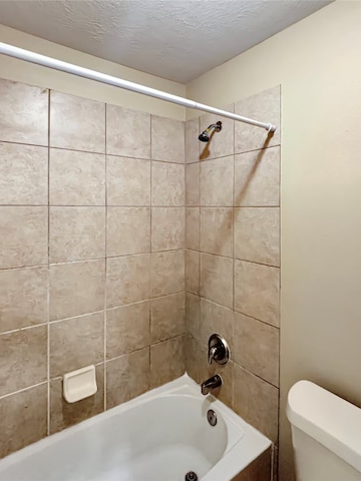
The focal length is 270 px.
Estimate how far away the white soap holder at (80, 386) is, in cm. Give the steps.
Edges: (94, 365), (67, 402)
True size ≈ 23.8 cm
Apparent size = √((94 − 67)² + (402 − 365)²) = 46 px
Distance from the camera = focal length × true size ÷ apparent size = 270 × 23.8 ÷ 46 = 139.7 cm
